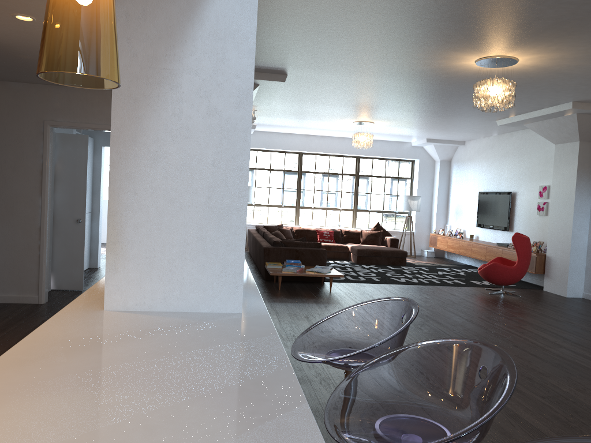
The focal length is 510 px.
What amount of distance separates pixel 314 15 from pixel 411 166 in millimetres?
9963

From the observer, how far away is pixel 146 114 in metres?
2.21

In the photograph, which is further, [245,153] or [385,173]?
[385,173]

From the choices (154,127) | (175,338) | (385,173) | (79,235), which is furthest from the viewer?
(385,173)

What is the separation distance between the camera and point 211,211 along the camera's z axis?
228cm

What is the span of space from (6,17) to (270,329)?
9.64 ft

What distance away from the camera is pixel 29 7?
3.23 metres

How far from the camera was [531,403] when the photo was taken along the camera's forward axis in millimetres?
3710

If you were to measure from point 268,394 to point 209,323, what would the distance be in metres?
0.76

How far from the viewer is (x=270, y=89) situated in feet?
23.9

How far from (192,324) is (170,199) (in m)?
0.56

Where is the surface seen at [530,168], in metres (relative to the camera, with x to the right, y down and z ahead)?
(4.59, -1.04, 10.01)

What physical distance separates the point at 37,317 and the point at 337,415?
4.79 meters

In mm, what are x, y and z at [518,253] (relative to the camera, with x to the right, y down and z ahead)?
(3506, 503, 8044)

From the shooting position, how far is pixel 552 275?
874cm

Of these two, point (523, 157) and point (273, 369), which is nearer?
point (273, 369)

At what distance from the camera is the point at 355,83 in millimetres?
7012

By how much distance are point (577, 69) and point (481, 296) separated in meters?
3.69

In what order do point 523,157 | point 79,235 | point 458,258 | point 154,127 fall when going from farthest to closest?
1. point 458,258
2. point 523,157
3. point 79,235
4. point 154,127

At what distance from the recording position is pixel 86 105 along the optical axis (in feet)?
19.2

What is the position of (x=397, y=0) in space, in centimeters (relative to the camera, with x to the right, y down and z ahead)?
(81, -175, 405)

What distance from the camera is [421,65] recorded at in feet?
19.4

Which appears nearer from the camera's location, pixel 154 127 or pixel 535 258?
pixel 154 127
